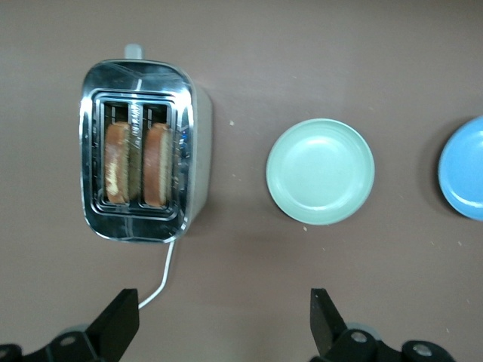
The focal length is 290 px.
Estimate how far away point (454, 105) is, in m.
0.540
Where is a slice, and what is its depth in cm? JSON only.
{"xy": [158, 151], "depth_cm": 35.1}
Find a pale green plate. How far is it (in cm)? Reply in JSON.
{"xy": [321, 161], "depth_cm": 55.6}
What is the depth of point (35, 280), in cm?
62.2
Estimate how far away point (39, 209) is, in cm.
59.5
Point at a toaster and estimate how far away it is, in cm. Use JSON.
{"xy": [134, 93], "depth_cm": 37.3}
